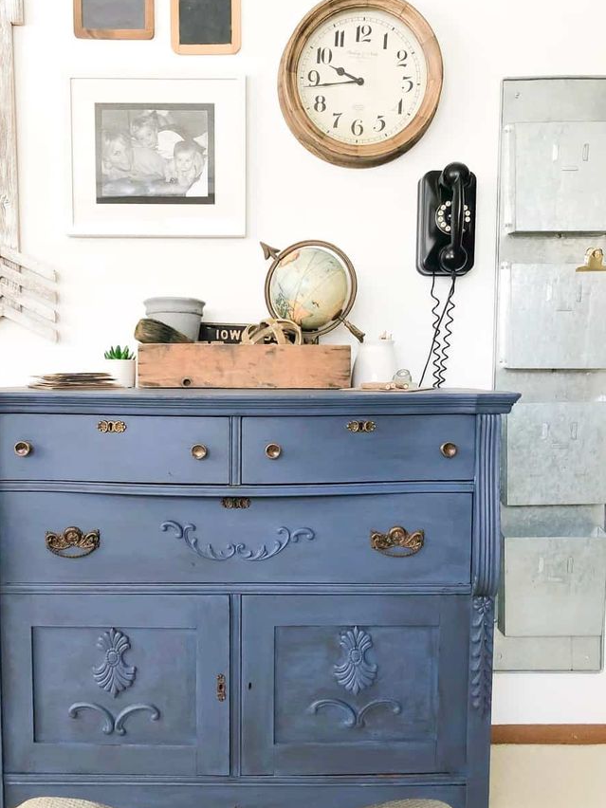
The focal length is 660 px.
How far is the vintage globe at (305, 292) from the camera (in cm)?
178.1
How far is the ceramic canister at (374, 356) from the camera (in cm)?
180.9
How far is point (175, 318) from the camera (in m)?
1.88
